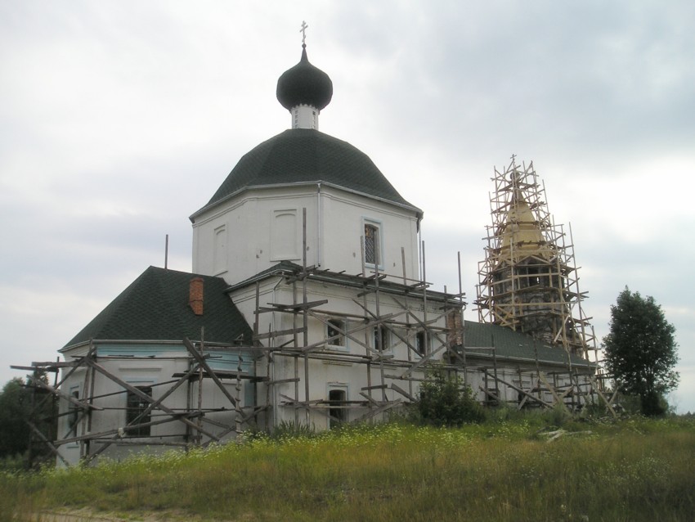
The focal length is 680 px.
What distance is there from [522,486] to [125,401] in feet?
39.9

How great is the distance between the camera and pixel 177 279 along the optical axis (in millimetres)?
21734

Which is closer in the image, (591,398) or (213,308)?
(213,308)

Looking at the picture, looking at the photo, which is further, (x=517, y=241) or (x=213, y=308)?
(x=517, y=241)

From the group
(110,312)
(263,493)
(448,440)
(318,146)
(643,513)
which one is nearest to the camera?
(643,513)

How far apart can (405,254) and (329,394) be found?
20.4 ft

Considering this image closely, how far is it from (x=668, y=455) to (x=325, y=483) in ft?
19.7

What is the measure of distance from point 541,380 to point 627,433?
822 cm

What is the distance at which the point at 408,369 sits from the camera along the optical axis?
2198cm

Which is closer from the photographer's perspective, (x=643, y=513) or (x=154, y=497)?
(x=643, y=513)

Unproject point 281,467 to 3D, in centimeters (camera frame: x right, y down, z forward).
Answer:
(-117, 366, 1213)

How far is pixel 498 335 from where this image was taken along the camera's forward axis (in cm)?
2983

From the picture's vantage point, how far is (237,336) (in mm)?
20266

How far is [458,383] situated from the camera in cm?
2103

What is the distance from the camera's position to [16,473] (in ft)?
52.2

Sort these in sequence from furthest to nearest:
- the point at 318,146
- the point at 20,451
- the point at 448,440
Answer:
the point at 20,451, the point at 318,146, the point at 448,440

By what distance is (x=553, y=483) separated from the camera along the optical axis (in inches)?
371

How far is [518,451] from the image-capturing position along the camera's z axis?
42.3 ft

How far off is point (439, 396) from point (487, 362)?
6105 mm

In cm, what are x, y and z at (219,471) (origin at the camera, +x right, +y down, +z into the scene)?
(-223, 366, 1191)

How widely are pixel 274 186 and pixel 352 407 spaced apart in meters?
7.53

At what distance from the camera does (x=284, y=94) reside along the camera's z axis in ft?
87.8

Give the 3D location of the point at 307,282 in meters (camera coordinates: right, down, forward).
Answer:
(-1.23, 0.66, 20.77)
